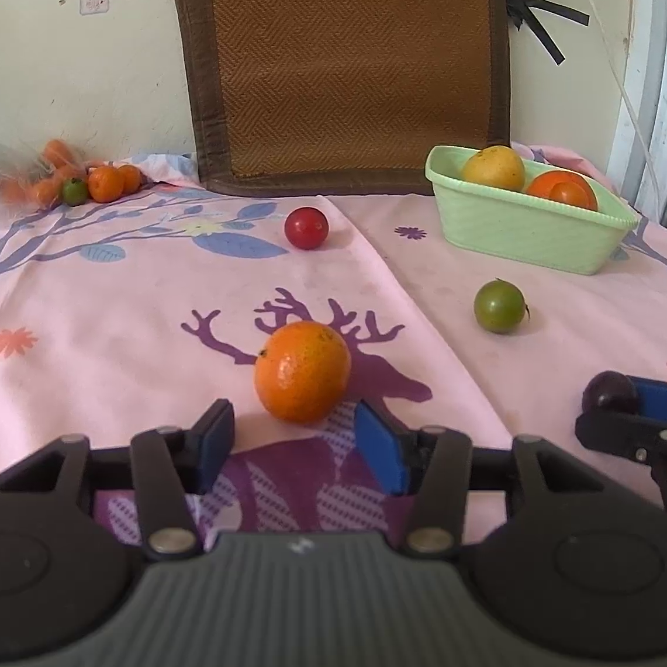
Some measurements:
Measured across, the orange comes to 3.4 cm.
Of the mat and the pink cloth, the one with the larger depth is the mat.
The vector from the mat at [344, 54] to the orange at [303, 372] has a length of 40.9 cm.
